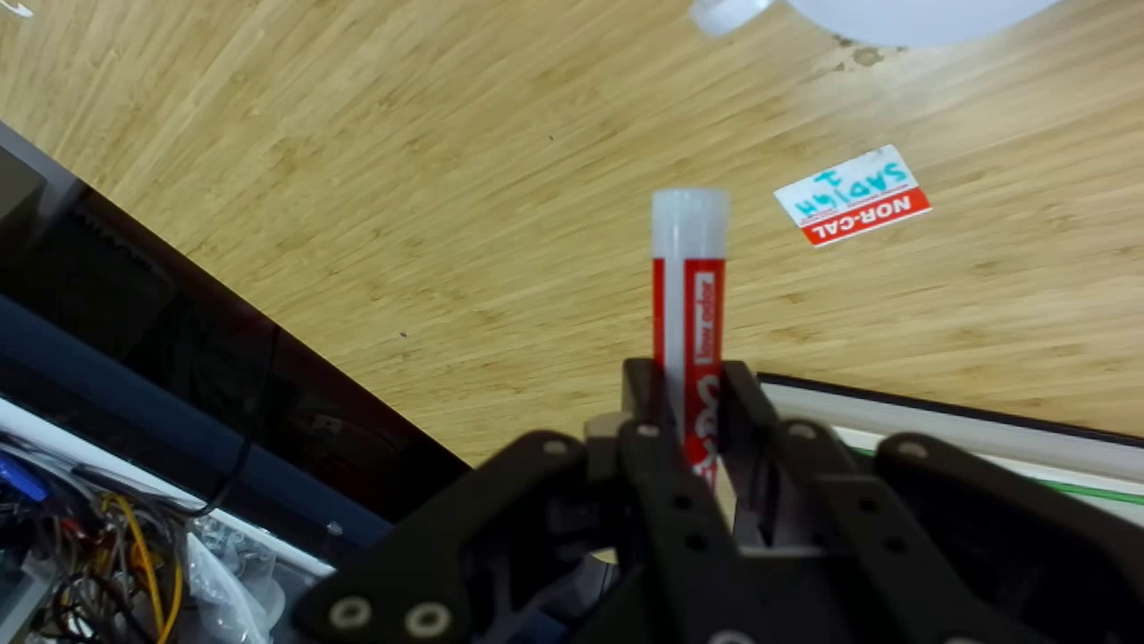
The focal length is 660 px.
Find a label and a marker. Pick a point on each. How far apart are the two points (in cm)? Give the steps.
Label: at (863, 195), depth ~ 27.5 cm
Marker: at (689, 208), depth ~ 15.1 cm
Gap in the image plane ~ 9.9 cm
Depth gap = 27.5 - 15.1 = 12.4 cm
Distance = sqrt(gap in the image plane**2 + depth gap**2) = sqrt(9.9**2 + 12.4**2) = 15.9 cm
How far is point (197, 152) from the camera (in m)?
0.392
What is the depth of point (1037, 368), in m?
0.325
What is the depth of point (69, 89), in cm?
38.6
